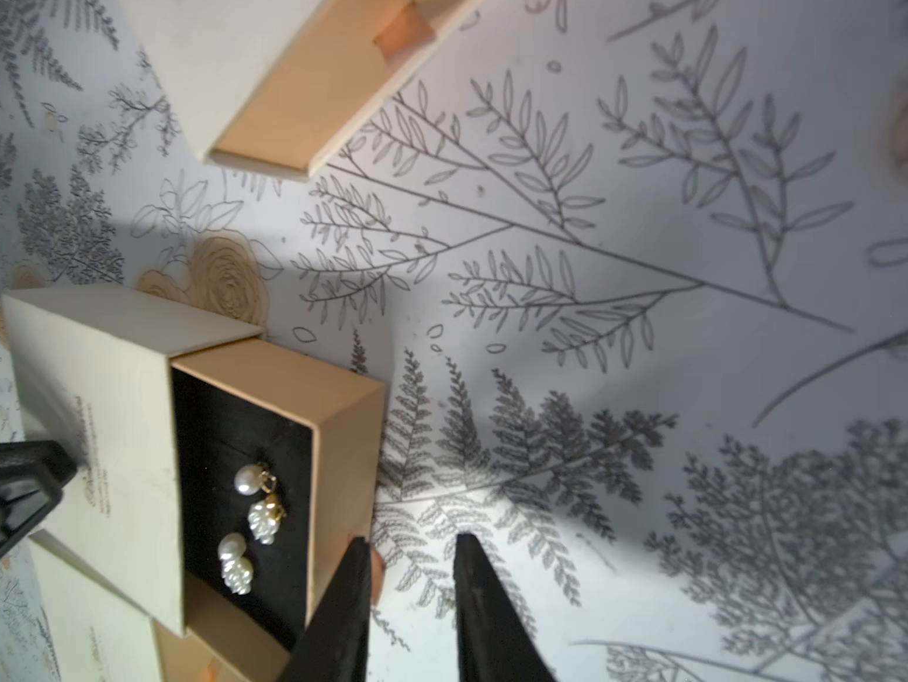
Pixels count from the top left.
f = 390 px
Should you shift left or right to be lined up with the earring @ (237, 571)?
[A] right
[B] left
[B]
Robot self-check: advance 0.03 metres in gripper direction; still short of the earring @ (237, 571)?
[A] No
[B] Yes
[A]
